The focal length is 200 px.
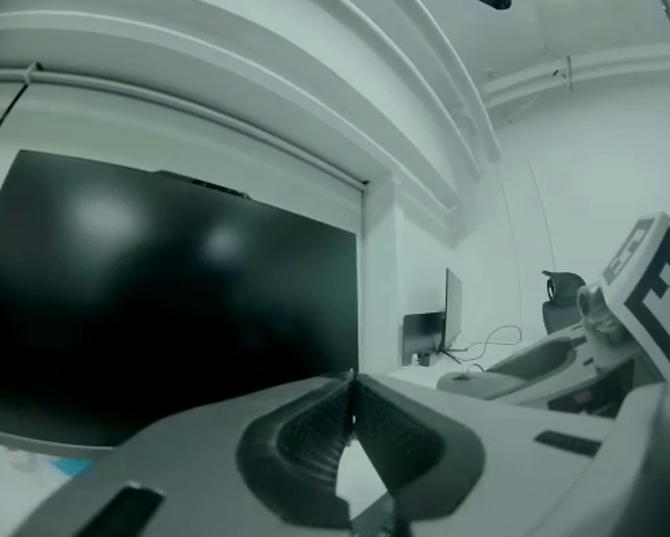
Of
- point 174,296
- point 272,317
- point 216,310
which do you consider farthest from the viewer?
point 272,317

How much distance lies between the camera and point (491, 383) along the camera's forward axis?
12.4 centimetres

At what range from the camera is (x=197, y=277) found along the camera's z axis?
7.98 inches

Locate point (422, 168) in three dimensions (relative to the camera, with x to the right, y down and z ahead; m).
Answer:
(0.595, -0.705, 1.272)

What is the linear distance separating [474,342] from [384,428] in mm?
1694

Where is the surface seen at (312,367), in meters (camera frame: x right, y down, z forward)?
(-0.033, 0.139, 0.271)

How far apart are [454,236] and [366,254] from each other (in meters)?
1.123

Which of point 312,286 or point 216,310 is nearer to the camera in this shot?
point 216,310

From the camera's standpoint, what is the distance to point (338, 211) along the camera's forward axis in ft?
3.385

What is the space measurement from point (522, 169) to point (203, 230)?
227.5 centimetres

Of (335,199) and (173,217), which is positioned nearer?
(173,217)

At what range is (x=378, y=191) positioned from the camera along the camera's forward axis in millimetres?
1112

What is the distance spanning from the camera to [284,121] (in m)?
0.740

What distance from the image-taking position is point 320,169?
985 mm

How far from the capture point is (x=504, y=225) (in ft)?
4.557

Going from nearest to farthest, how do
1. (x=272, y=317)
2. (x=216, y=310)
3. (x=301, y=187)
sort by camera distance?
(x=216, y=310)
(x=272, y=317)
(x=301, y=187)

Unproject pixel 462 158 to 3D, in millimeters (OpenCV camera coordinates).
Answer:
(843, -752, 1137)

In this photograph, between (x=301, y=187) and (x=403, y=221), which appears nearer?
(x=301, y=187)

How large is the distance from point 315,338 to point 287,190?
0.737 m

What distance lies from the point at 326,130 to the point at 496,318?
1.742m

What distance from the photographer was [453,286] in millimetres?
924

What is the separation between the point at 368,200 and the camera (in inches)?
45.29

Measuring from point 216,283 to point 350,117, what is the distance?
41.76 inches
